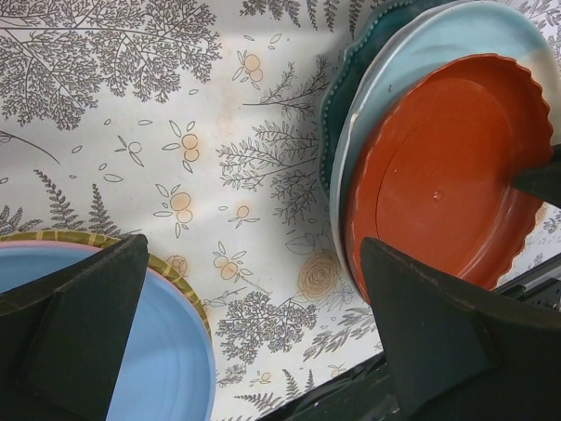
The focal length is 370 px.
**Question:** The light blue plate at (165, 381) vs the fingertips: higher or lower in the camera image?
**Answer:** lower

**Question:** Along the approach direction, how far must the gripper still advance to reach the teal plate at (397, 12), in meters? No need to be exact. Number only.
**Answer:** 0.15

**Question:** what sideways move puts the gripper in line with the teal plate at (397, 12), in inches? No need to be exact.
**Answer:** 3 to the right

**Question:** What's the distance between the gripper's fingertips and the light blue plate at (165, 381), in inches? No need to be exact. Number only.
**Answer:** 4

